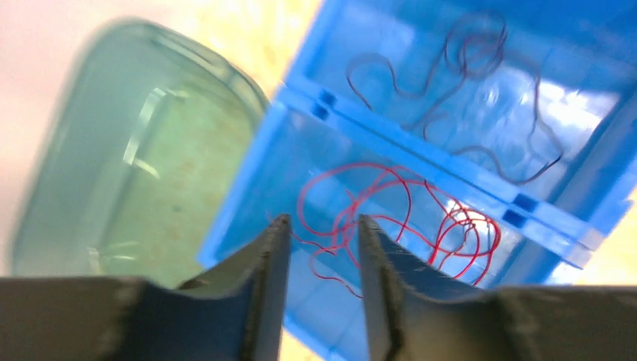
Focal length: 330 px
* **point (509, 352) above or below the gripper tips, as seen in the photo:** Below.
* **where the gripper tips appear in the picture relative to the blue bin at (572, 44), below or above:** Below.
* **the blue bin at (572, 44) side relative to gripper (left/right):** Right.
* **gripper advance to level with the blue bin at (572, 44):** 0.170m.
